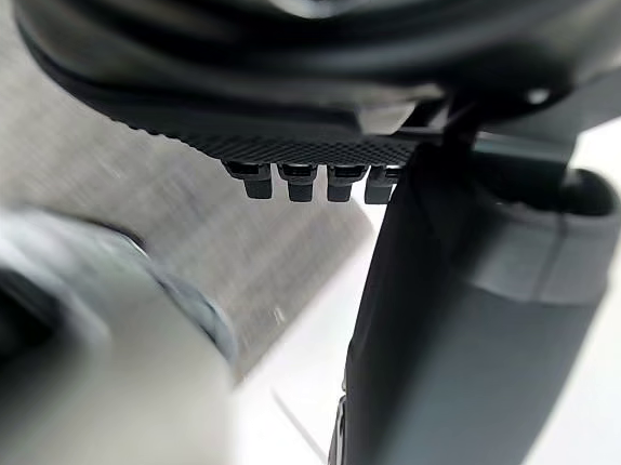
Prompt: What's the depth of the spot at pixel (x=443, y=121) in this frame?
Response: 2.2 in

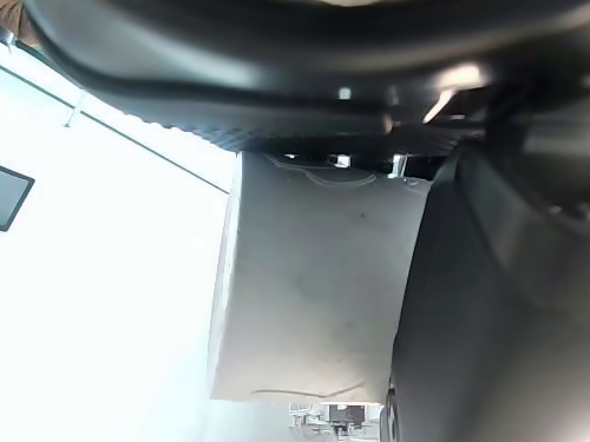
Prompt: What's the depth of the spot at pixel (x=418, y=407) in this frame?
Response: 2.4 in

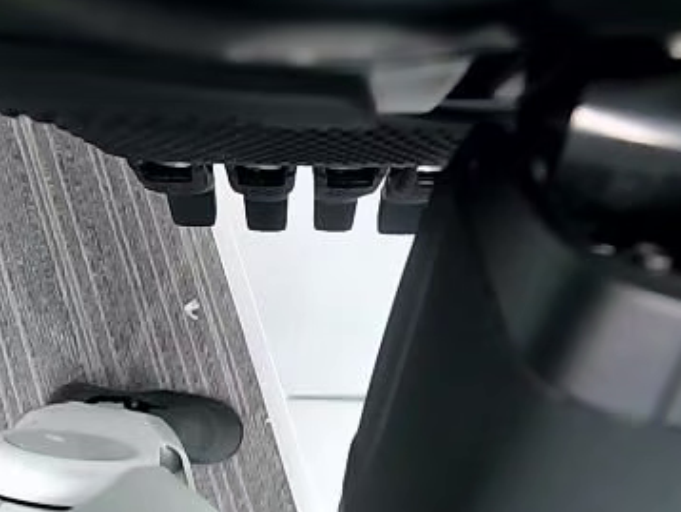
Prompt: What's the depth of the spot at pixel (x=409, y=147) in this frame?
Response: 3.0 in

